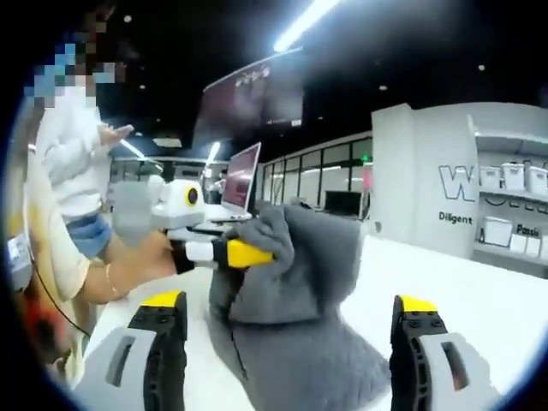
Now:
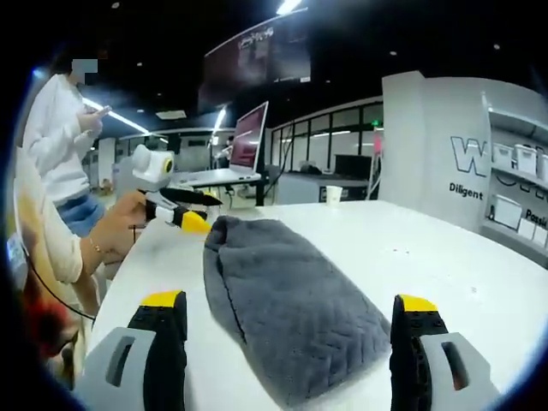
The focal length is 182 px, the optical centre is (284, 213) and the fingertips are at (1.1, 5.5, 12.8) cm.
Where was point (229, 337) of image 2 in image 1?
[231, 372]
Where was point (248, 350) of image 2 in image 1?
[249, 386]
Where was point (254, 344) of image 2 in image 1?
[256, 382]
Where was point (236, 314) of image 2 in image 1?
[239, 355]
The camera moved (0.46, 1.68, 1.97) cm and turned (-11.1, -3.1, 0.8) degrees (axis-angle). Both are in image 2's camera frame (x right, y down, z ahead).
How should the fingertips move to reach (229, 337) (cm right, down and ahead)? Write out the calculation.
Same point in image 1: (231, 372)
Lens distortion: too large to triangulate
Depth ~ 15.9 cm
Right of the camera ~ -5.9 cm
Down from the camera ~ 13.7 cm
From the fingertips = (right, down, depth) - fingertips = (-5.9, 13.7, 15.9) - (1.1, 5.5, 12.8) = (-7.0, 8.2, 3.1) cm
Between the fingers? no
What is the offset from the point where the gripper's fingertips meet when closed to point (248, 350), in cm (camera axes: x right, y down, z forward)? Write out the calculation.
Same point in image 1: (249, 386)
Lens distortion: too large to triangulate
Depth ~ 14.5 cm
Right of the camera ~ -3.6 cm
Down from the camera ~ 14.1 cm
From the fingertips = (right, down, depth) - fingertips = (-3.6, 14.1, 14.5) - (1.1, 5.5, 12.8) = (-4.7, 8.6, 1.7) cm
Between the fingers? no
